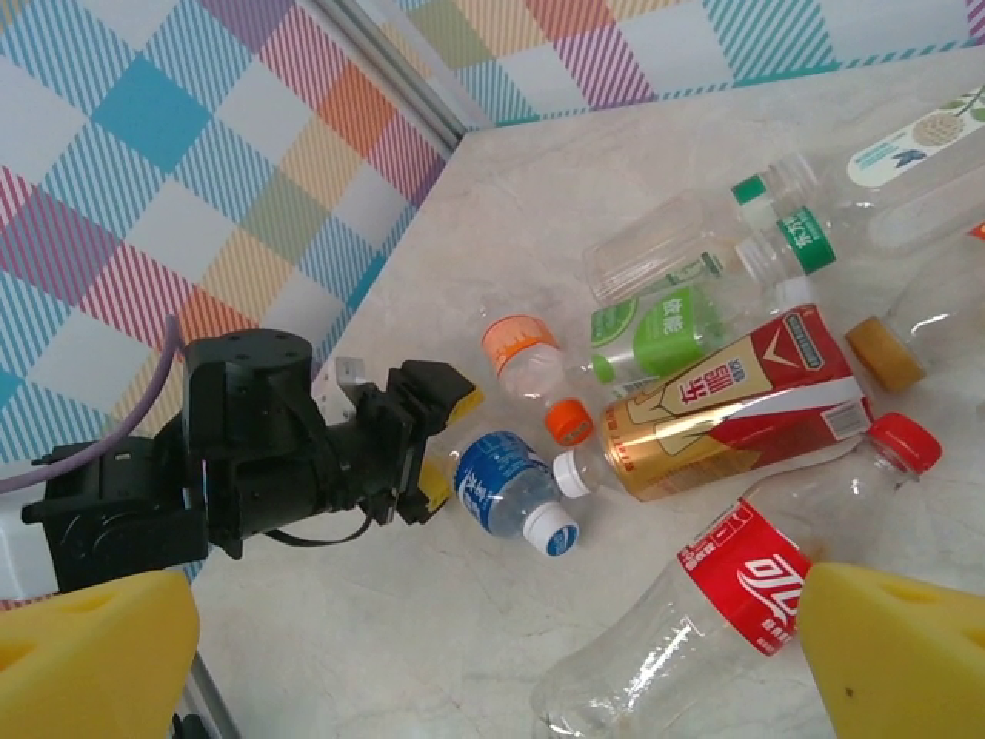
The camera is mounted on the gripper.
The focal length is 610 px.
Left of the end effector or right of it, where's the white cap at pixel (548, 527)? Right
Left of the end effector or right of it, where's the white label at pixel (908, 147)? Right
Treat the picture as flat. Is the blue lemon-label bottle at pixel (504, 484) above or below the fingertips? Above
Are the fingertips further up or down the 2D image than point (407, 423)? Down
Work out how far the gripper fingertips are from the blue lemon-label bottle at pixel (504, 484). 30.5 cm
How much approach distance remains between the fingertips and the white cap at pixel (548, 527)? 23.3 cm
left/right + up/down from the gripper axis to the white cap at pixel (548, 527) Right 3.8 cm, down 18.5 cm
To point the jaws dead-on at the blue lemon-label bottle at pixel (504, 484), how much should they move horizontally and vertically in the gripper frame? Right 0.9 cm, down 16.8 cm
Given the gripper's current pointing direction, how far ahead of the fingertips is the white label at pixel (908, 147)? 28.6 cm
